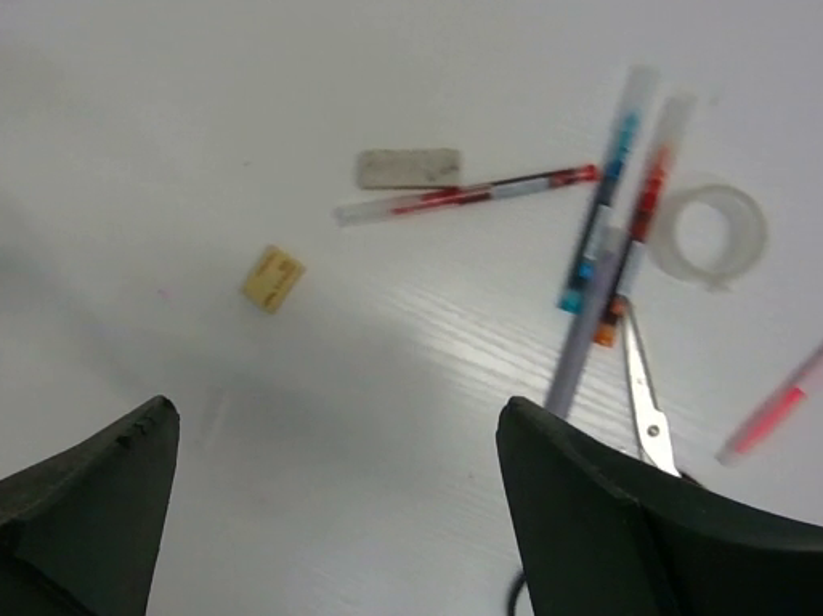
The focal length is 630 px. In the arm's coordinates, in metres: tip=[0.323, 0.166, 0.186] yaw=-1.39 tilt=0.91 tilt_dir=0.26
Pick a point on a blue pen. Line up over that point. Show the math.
Blue pen: at (610, 191)
Where the gripper would land: (375, 382)
Offset right in the picture ≈ 0.129 m
Offset up in the picture ≈ 0.103 m
Picture right, in the arm's axes = (cos(yaw), sin(yaw)) = (cos(-1.39), sin(-1.39)) = (0.180, -0.984)
Picture up, in the arm's axes = (-sin(yaw), cos(yaw)) = (0.984, 0.180)
Move = offset right × picture right + offset up × picture up = 0.129 × (0.180, -0.984) + 0.103 × (0.984, 0.180) = (0.125, -0.108) m
New position = tip + move = (0.323, 0.166) + (0.125, -0.108) = (0.448, 0.058) m
Distance to move = √(0.125² + (-0.108)²) = 0.165 m
Lined up to begin with (within 0.02 m)? 0.165 ≥ 0.02, so no
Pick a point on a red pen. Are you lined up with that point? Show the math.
Red pen: at (466, 196)
Where the gripper would land: (375, 382)
Offset right in the picture ≈ 0.051 m
Offset up in the picture ≈ 0.100 m
Picture right, in the arm's axes = (cos(yaw), sin(yaw)) = (cos(-1.39), sin(-1.39)) = (0.180, -0.984)
Picture up, in the arm's axes = (-sin(yaw), cos(yaw)) = (0.984, 0.180)
Move = offset right × picture right + offset up × picture up = 0.051 × (0.180, -0.984) + 0.100 × (0.984, 0.180) = (0.108, -0.032) m
New position = tip + move = (0.323, 0.166) + (0.108, -0.032) = (0.431, 0.134) m
Distance to move = √(0.108² + (-0.032)²) = 0.113 m
Lined up (within 0.02 m)? 0.113 ≥ 0.02, so no
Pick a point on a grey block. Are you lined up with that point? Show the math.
Grey block: at (409, 167)
Where the gripper would land: (375, 382)
Offset right in the picture ≈ 0.020 m
Offset up in the picture ≈ 0.116 m
Picture right, in the arm's axes = (cos(yaw), sin(yaw)) = (cos(-1.39), sin(-1.39)) = (0.180, -0.984)
Picture up, in the arm's axes = (-sin(yaw), cos(yaw)) = (0.984, 0.180)
Move = offset right × picture right + offset up × picture up = 0.020 × (0.180, -0.984) + 0.116 × (0.984, 0.180) = (0.118, 0.001) m
New position = tip + move = (0.323, 0.166) + (0.118, 0.001) = (0.441, 0.167) m
Distance to move = √(0.118² + 0.001²) = 0.118 m
Lined up (within 0.02 m)? 0.118 ≥ 0.02, so no
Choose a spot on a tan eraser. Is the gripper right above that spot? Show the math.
Tan eraser: at (273, 276)
Where the gripper would land: (375, 382)
Offset right in the picture ≈ -0.055 m
Offset up in the picture ≈ 0.058 m
Picture right, in the arm's axes = (cos(yaw), sin(yaw)) = (cos(-1.39), sin(-1.39)) = (0.180, -0.984)
Picture up, in the arm's axes = (-sin(yaw), cos(yaw)) = (0.984, 0.180)
Move = offset right × picture right + offset up × picture up = -0.055 × (0.180, -0.984) + 0.058 × (0.984, 0.180) = (0.047, 0.065) m
New position = tip + move = (0.323, 0.166) + (0.047, 0.065) = (0.370, 0.231) m
Distance to move = √(0.047² + 0.065²) = 0.080 m
Lined up (within 0.02 m)? 0.080 ≥ 0.02, so no
